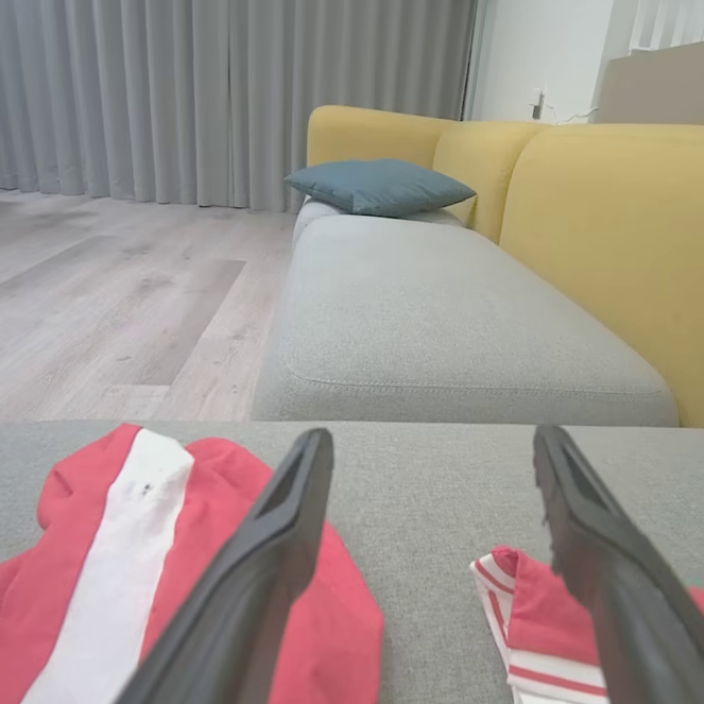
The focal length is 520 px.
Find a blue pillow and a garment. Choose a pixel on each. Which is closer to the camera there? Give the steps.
Blue pillow: pixel (371, 187), depth: about 159.6 cm
Garment: pixel (7, 663), depth: about 19.6 cm
Compare the depths: 19.6 < 159.6
Closer to the camera: garment
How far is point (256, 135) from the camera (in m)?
3.296
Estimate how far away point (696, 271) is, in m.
0.742
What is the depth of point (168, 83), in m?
3.074
